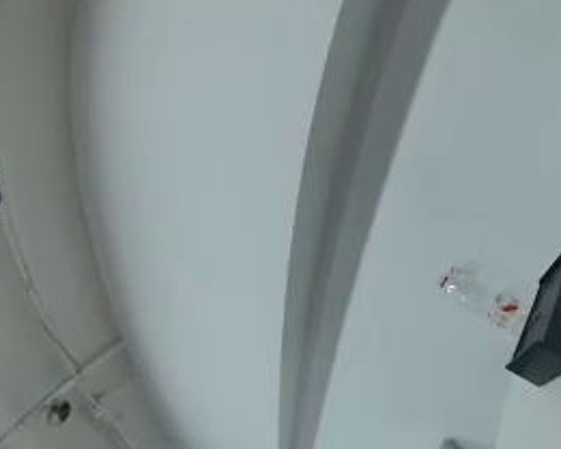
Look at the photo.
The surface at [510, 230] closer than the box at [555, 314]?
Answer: No.
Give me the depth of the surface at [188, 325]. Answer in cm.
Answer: 155.0 cm.
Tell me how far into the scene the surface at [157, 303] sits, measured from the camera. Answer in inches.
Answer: 66.7 in.
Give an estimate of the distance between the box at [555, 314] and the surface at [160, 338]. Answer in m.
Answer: 1.939 m.
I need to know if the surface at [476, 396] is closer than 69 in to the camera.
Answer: Yes.
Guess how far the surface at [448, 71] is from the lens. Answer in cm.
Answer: 66.1 cm.
